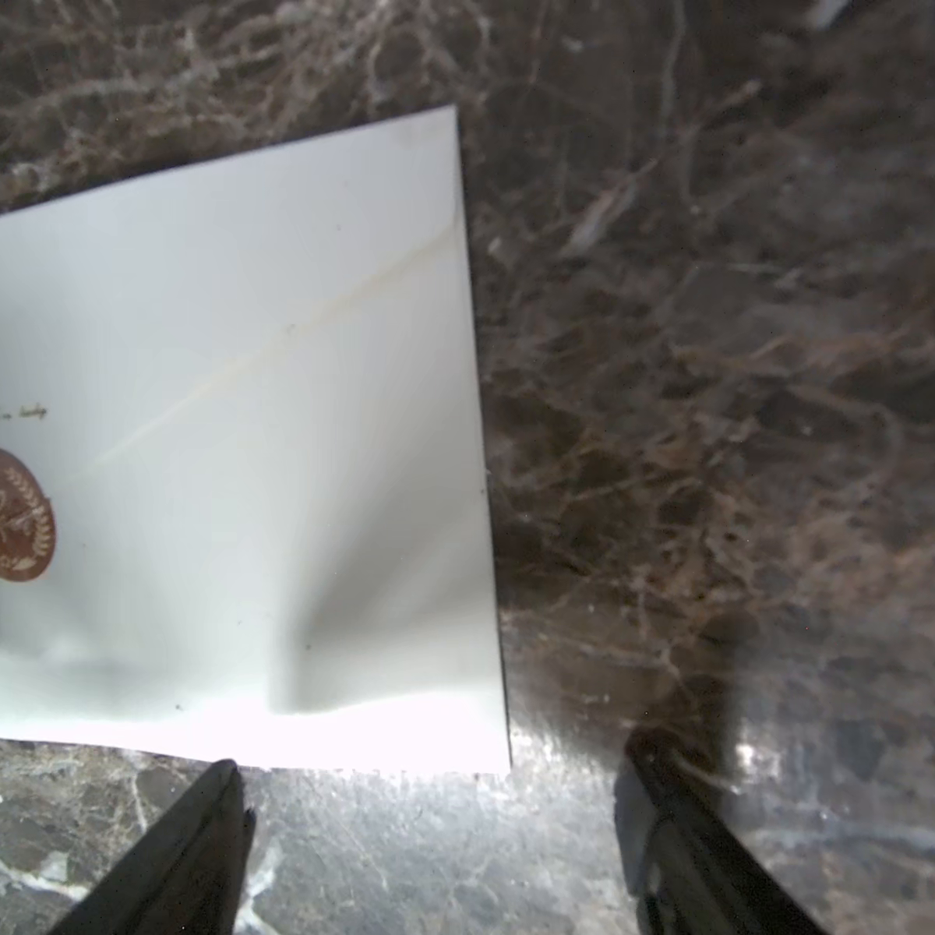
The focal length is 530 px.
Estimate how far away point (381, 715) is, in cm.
10.8
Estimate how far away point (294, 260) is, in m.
0.10
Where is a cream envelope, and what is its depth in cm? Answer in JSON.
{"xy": [101, 433], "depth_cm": 11.3}
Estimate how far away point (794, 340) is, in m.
0.08
